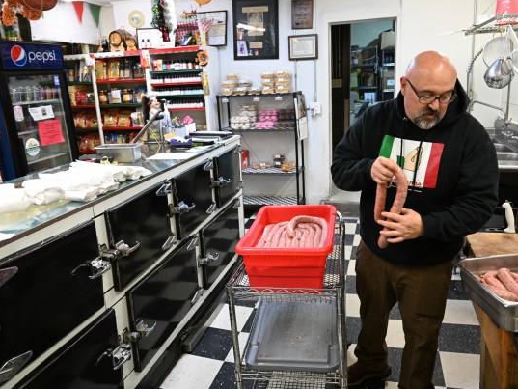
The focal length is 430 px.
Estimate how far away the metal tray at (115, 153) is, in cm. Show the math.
Edges: (96, 153), (142, 153)
Real size ~ 30.0 cm
Size in the image = 142 - 96 = 46 px
Depth = focal length * real size / size in the image = 430 * 30.0 / 46 = 280.4 cm
